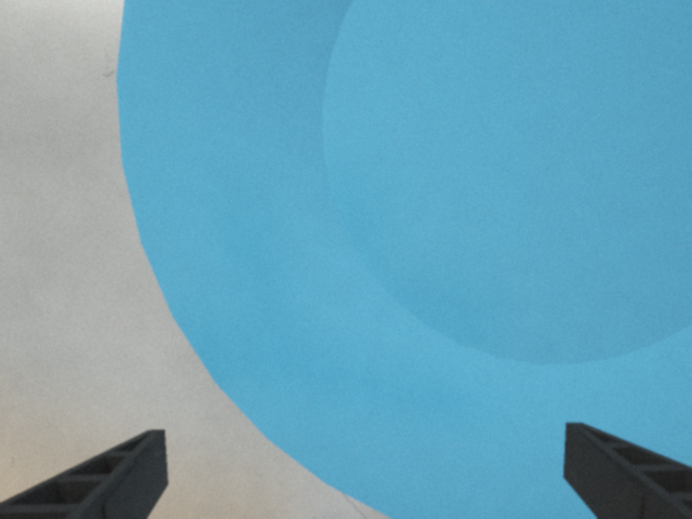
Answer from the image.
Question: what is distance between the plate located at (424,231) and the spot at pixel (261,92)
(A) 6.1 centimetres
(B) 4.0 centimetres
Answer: A

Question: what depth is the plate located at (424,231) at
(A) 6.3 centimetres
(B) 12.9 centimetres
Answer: B

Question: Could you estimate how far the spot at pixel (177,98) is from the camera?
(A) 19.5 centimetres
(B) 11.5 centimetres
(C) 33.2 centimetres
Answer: B

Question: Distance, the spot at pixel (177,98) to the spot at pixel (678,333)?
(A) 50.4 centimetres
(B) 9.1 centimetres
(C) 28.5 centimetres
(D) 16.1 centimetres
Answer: D

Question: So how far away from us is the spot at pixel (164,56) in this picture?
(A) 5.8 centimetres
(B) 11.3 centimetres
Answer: B

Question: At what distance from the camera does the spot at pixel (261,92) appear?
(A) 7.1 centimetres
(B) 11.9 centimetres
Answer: B

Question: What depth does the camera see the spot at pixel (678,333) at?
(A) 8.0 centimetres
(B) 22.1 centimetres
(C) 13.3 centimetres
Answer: C

